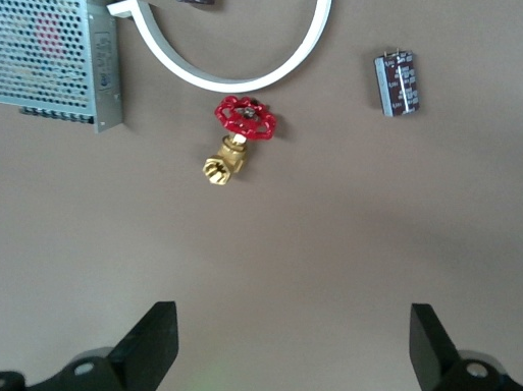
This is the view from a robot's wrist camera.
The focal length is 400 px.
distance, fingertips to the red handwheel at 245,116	20.0 centimeters
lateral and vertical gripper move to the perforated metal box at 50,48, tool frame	20.9 centimeters left and 15.2 centimeters up
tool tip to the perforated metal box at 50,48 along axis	16.9 centimeters
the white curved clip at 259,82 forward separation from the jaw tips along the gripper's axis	16.8 centimeters
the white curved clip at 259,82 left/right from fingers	3.8 centimeters left
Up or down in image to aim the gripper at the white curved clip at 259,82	up
